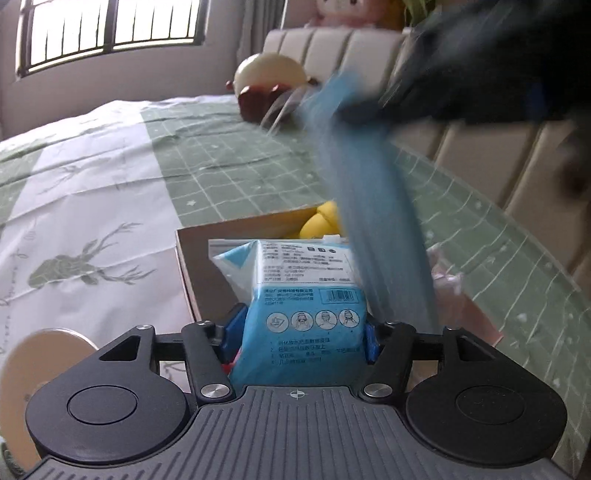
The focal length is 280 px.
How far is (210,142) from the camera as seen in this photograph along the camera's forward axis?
53.1cm

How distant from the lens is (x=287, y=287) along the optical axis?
0.114 metres

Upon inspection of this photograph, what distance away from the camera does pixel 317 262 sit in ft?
0.414

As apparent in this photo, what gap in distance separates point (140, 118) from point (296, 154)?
51.2 centimetres

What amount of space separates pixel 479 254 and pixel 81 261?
0.522 metres

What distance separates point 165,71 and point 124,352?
6.521 ft

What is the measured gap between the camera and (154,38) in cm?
128.1

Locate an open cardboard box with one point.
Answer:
(236, 236)

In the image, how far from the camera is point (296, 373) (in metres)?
0.100

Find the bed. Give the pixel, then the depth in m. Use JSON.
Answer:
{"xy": [92, 192], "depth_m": 0.330}

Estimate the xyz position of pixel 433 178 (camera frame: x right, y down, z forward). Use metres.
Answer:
(0.287, -0.137, 0.520)

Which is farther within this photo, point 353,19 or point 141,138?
point 353,19

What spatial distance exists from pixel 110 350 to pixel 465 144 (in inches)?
23.25

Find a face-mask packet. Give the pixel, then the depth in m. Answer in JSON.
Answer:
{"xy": [301, 295], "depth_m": 0.112}

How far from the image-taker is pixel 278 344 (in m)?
0.101

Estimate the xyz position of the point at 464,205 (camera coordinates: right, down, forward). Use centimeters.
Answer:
(32.8, -7.4, 46.8)

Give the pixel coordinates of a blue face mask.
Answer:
(373, 229)

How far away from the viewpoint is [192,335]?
0.087 metres

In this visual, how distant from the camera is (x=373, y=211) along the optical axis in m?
0.125

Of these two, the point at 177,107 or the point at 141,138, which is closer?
the point at 141,138

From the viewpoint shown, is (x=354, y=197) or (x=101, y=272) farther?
(x=101, y=272)
